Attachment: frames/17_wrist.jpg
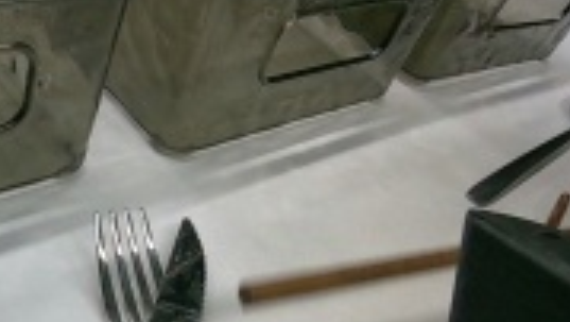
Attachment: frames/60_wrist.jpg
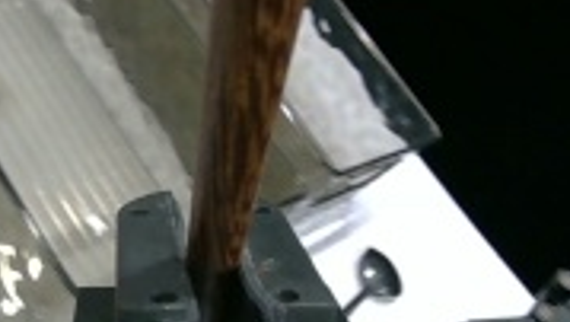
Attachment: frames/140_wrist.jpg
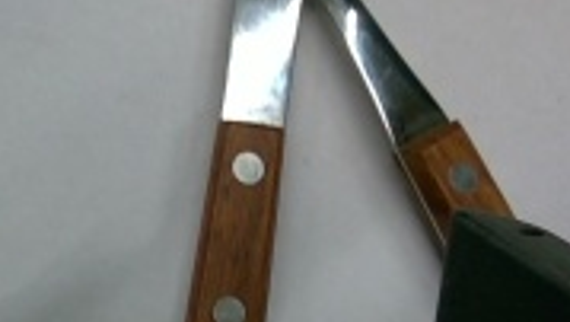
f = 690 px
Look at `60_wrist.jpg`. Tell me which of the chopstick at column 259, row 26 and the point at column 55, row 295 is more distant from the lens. The point at column 55, row 295.
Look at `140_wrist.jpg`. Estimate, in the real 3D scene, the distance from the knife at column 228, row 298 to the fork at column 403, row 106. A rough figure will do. Approx. 5 cm.
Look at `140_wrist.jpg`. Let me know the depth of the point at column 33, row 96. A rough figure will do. Approx. 14 cm.
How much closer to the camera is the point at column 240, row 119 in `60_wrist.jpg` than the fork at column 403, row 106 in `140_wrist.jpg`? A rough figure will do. 8 cm.
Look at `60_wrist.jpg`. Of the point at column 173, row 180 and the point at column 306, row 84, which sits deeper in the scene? The point at column 306, row 84.
